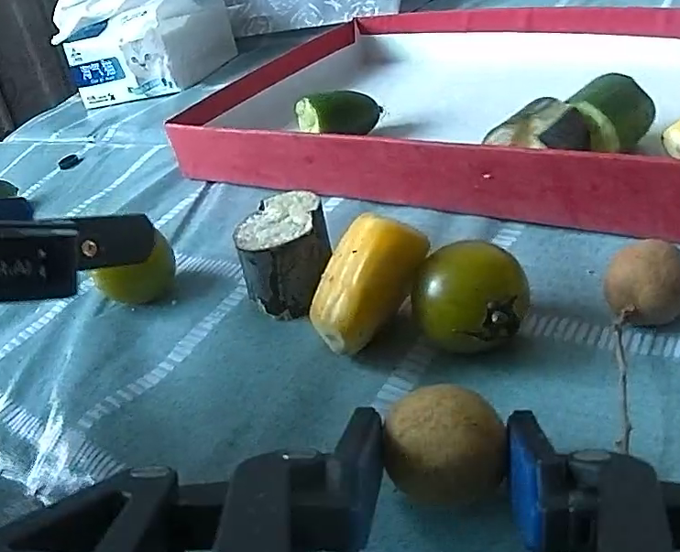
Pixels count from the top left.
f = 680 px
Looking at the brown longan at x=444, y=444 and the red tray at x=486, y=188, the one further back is the red tray.
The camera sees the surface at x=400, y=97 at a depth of 39.9 cm.
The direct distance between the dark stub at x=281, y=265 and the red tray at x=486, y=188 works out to 8.2 cm.
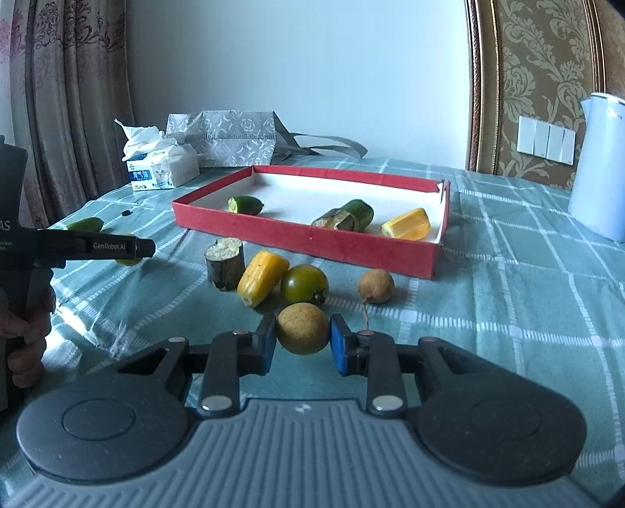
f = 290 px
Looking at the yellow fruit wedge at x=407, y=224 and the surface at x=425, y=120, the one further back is the surface at x=425, y=120.
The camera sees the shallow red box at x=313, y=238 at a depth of 26.4 cm.
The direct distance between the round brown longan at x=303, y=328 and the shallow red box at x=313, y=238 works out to 14.8 cm.
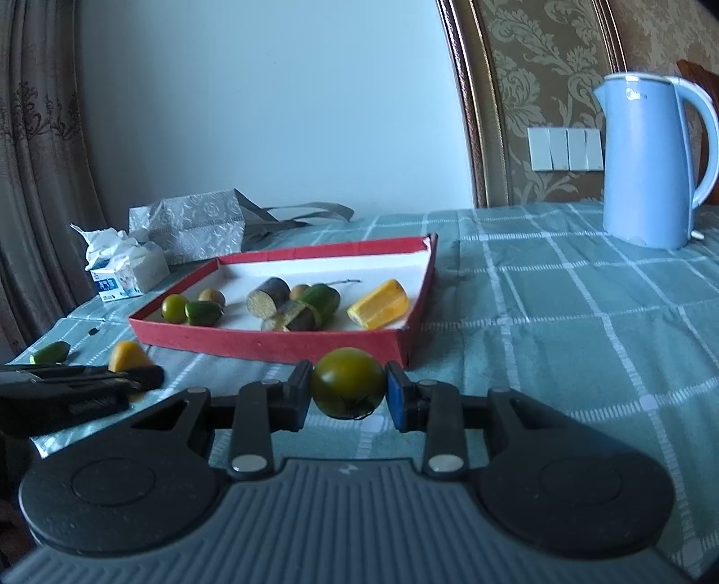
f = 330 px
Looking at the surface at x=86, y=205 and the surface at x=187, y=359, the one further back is the surface at x=86, y=205.
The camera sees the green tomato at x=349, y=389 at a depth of 11.8 cm.
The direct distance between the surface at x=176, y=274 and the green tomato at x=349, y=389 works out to 55.8 cm.
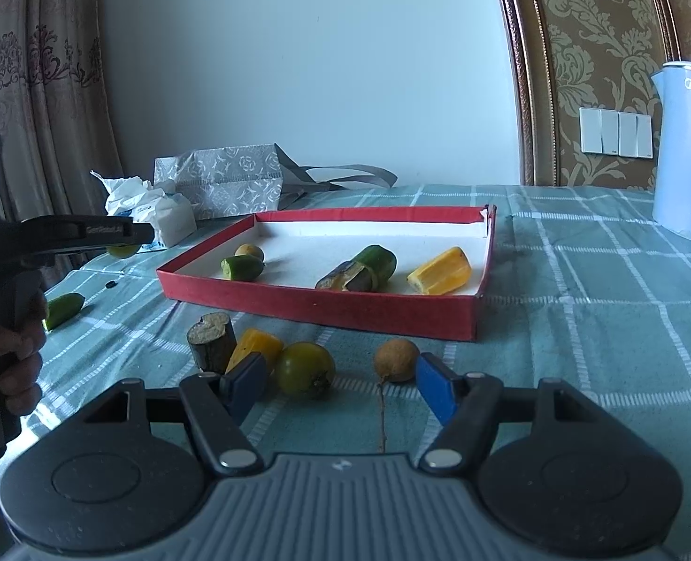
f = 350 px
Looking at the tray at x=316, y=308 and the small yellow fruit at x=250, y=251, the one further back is the small yellow fruit.
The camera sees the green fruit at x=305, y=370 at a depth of 18.6 cm.
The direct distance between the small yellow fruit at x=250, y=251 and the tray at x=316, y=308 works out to 14.2 cm.
